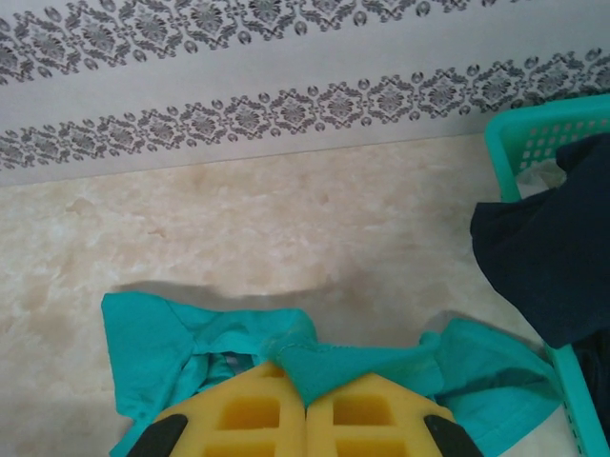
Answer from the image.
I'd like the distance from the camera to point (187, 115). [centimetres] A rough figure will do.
48cm
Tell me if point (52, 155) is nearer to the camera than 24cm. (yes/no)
no
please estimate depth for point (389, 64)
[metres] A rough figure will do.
0.41m
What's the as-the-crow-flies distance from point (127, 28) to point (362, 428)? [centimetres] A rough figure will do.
44cm
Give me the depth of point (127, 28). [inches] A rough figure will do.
15in
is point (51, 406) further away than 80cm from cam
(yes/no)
no
